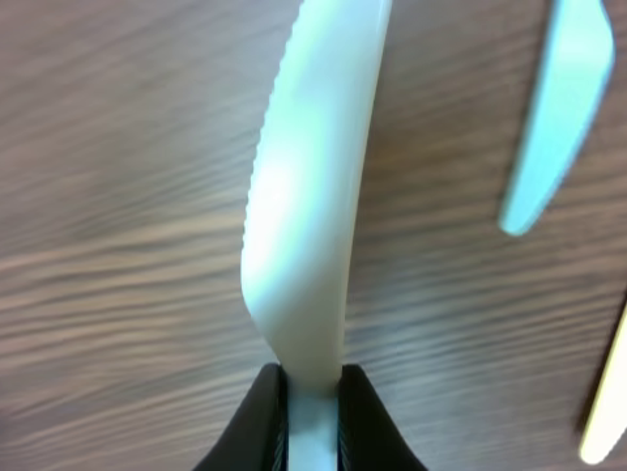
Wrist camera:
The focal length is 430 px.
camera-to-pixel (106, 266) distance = 18.1cm
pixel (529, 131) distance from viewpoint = 14.9cm
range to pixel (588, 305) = 16.9cm
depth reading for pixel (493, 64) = 14.4cm
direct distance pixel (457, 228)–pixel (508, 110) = 4.6cm
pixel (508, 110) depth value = 14.8cm
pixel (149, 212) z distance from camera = 17.2cm
